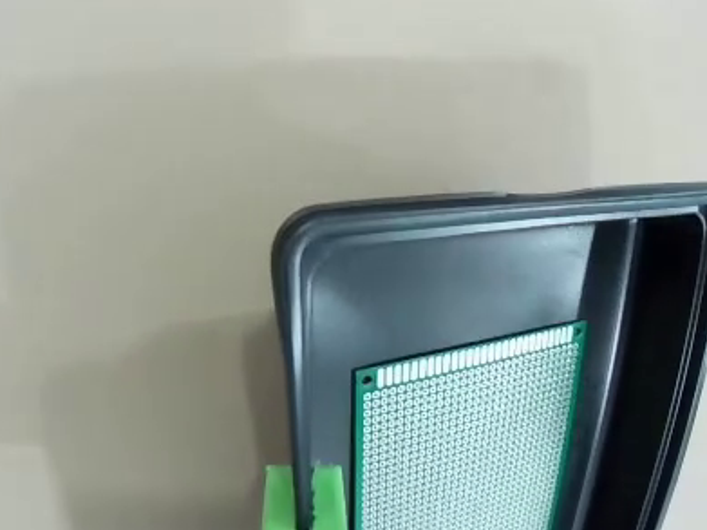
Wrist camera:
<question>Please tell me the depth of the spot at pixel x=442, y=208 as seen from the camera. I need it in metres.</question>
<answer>0.125 metres.</answer>
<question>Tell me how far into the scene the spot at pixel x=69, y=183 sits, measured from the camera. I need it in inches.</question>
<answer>5.9 inches.</answer>
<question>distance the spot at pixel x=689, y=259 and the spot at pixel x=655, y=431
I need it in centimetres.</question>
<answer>5.7 centimetres.</answer>
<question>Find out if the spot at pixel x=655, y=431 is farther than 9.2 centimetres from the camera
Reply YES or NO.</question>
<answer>YES.</answer>
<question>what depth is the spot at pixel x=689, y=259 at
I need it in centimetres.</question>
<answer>17.4 centimetres.</answer>
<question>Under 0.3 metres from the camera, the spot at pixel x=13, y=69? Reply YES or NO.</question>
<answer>YES.</answer>
